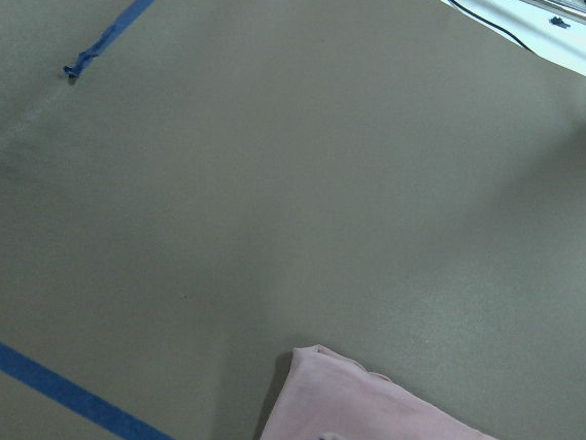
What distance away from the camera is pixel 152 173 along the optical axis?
0.285 m

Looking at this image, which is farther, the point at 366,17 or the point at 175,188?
the point at 366,17

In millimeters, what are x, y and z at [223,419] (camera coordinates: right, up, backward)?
(-34, -99, -239)

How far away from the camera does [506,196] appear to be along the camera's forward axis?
34.7 cm

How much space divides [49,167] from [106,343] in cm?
10.6

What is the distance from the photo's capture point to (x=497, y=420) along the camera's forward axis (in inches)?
10.78

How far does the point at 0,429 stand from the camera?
21.5 centimetres

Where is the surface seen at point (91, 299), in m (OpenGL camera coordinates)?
(-0.104, -0.041, -0.247)

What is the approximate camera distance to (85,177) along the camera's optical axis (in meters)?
0.273

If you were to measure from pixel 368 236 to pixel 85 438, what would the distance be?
188 mm

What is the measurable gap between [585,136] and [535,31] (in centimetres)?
29.1

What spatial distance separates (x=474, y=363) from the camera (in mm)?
285

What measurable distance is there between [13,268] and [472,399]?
0.259 metres

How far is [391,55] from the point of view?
37.8cm

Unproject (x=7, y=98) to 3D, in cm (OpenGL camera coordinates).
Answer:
(-16.8, 7.2, -28.2)

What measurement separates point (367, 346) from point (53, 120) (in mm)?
226

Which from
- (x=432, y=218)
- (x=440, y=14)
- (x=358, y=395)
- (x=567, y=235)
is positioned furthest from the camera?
(x=440, y=14)

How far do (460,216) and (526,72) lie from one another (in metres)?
0.173

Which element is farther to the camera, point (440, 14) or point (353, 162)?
point (440, 14)

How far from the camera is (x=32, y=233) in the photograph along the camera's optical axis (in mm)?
253

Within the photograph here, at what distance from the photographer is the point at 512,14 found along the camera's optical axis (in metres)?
0.618

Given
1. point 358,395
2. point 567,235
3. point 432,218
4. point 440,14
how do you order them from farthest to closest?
point 440,14, point 567,235, point 432,218, point 358,395
